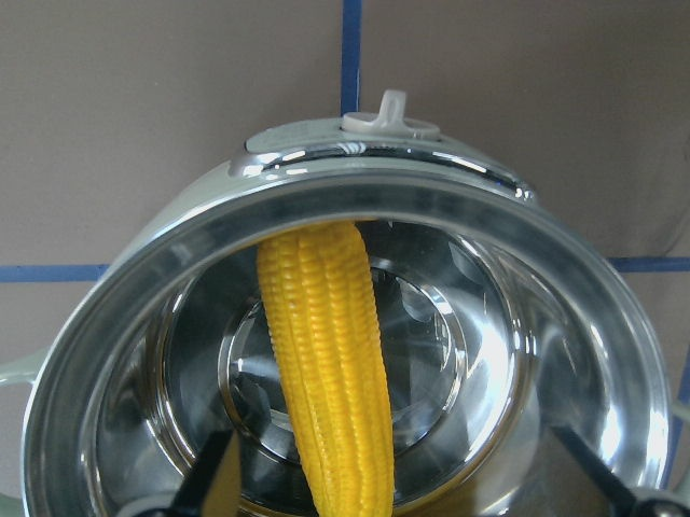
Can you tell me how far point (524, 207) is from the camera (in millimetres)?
161

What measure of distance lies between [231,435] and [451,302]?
0.154 metres

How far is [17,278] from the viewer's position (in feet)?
0.933

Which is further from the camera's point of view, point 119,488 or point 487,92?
point 487,92

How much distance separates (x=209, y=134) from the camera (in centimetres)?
27.2

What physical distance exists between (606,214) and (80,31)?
31.2 centimetres

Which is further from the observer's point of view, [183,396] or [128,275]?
[183,396]

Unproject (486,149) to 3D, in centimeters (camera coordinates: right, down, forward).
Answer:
(7.9, -6.3, 28.8)

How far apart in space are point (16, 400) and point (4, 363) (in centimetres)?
2.7

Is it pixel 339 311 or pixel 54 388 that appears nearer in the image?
pixel 54 388

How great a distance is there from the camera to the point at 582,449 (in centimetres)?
12.8

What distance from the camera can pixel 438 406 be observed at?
287 mm

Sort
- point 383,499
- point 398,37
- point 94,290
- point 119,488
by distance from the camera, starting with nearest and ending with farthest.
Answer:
point 94,290
point 119,488
point 383,499
point 398,37

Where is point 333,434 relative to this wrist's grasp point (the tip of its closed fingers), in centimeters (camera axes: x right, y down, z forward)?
(-1.9, 2.1, 6.2)

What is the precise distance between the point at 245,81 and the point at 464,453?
0.777 ft

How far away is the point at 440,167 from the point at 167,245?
90 mm

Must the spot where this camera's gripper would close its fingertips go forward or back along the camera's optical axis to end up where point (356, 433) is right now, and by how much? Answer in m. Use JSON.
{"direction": "forward", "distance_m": 0.062}

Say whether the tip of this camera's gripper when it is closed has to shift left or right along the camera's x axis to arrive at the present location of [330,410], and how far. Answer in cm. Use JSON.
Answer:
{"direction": "left", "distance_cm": 2.0}

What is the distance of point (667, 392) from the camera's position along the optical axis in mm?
182

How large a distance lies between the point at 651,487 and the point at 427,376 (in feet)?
0.388

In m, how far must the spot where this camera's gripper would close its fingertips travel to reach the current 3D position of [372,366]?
0.063

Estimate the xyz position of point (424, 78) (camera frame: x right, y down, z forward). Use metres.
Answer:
(0.041, -0.098, 0.273)

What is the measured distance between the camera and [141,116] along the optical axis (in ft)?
0.872

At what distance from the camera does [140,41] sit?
25.5 cm

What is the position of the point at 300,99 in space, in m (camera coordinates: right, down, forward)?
(-0.027, -0.086, 0.271)

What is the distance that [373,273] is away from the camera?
0.848ft

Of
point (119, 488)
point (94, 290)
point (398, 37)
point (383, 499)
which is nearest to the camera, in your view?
point (94, 290)
